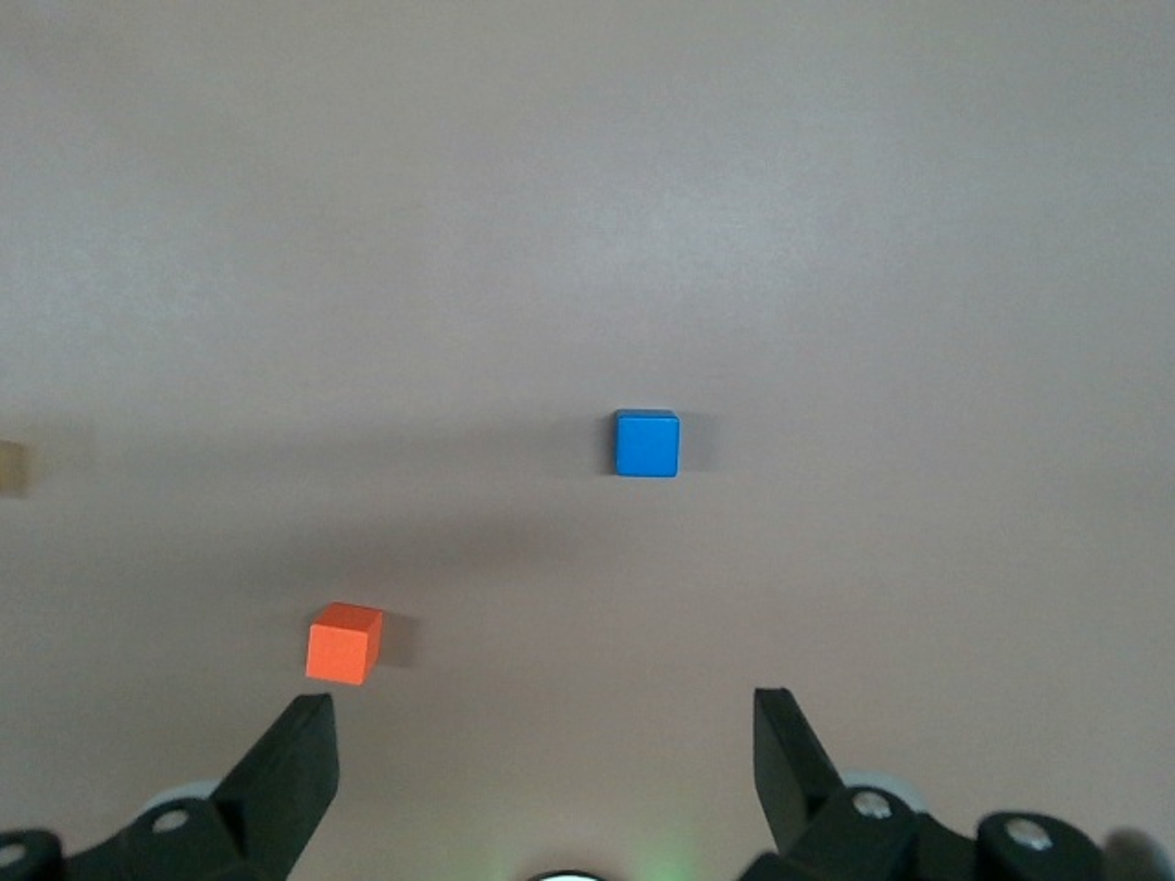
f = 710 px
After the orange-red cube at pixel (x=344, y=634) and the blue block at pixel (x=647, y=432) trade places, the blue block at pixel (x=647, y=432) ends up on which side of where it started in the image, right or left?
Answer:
Left
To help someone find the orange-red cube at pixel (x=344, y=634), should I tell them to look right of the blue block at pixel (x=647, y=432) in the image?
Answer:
No
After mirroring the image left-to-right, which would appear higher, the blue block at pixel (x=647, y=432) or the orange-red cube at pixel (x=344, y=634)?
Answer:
The blue block
